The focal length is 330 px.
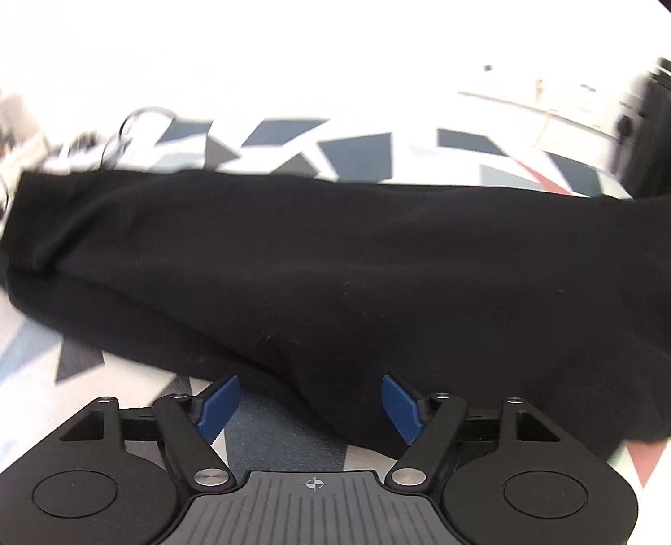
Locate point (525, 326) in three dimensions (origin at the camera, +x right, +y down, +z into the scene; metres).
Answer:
(0.127, 0.033, 0.196)

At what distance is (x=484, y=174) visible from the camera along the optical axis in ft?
1.188

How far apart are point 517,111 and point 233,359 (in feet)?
1.637

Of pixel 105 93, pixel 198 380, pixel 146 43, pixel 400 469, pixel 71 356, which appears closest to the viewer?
pixel 400 469

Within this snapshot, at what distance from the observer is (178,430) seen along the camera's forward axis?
68mm

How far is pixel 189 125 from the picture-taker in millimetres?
500

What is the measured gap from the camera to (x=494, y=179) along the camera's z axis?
35.6cm

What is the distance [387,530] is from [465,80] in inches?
20.19

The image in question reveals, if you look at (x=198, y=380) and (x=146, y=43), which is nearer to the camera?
(x=198, y=380)

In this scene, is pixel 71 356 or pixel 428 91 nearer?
pixel 71 356

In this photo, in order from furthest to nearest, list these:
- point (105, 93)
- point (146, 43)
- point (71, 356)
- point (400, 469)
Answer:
point (105, 93)
point (146, 43)
point (71, 356)
point (400, 469)

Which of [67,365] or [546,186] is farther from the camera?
[546,186]

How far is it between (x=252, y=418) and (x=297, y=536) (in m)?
0.147

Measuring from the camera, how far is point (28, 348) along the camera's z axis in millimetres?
205

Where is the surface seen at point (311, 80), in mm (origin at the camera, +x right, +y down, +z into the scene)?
(-30, -291, 445)

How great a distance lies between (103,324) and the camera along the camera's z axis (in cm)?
20.1

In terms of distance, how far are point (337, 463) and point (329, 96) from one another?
47.7 cm

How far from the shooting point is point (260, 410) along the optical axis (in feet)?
0.583

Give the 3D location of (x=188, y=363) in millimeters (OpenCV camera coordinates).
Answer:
(-86, 52, 178)

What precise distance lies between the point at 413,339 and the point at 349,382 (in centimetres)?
4.6

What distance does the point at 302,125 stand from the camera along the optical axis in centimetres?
45.6

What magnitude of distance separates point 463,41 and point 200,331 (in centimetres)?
47.3

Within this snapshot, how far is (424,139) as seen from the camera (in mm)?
421
